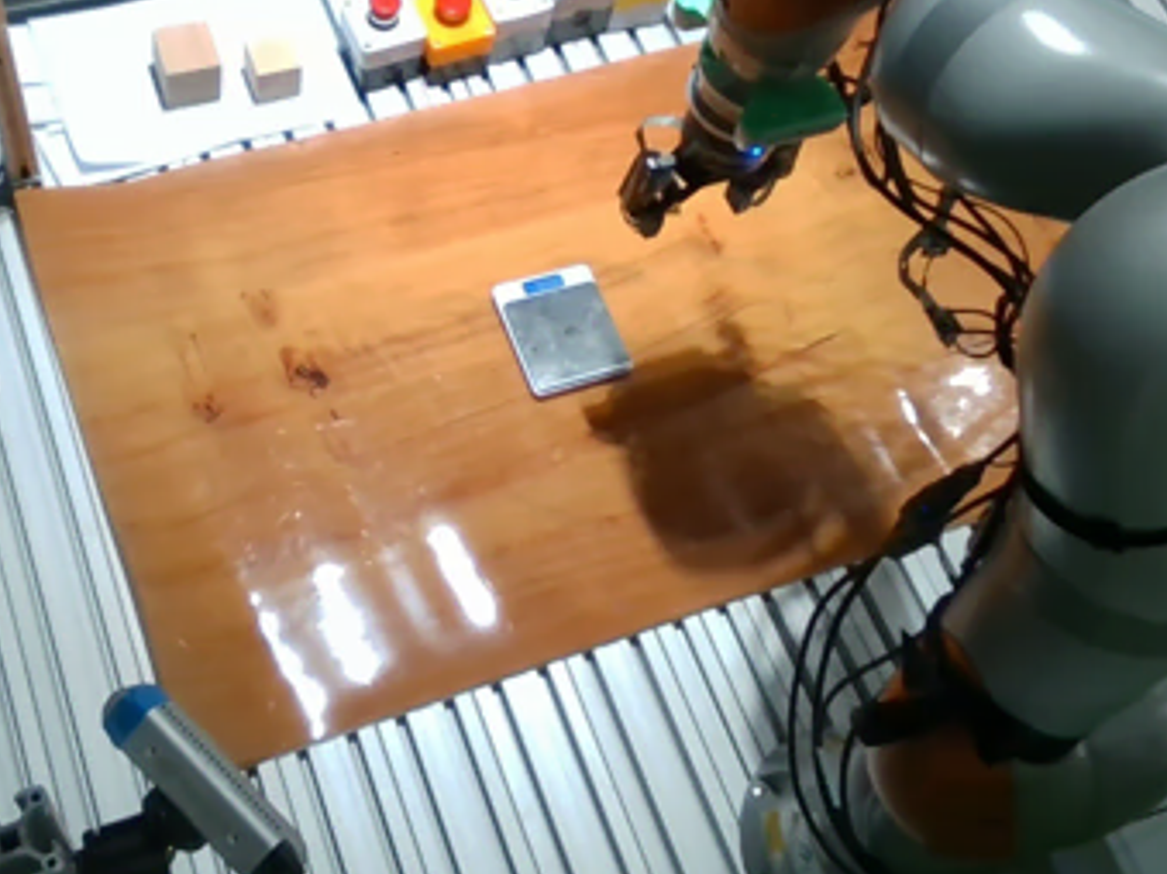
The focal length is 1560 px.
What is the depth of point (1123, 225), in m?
0.72
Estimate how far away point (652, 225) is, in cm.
130.9
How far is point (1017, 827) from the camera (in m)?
0.95
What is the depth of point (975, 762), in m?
0.93
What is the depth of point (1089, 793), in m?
0.95
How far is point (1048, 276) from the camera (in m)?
0.75
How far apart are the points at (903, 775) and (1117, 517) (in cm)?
25.3
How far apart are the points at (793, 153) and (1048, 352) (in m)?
0.56
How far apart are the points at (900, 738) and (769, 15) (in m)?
0.47
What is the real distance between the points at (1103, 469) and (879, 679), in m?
0.28
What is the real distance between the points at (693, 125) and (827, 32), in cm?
17.9
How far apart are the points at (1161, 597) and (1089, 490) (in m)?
0.09
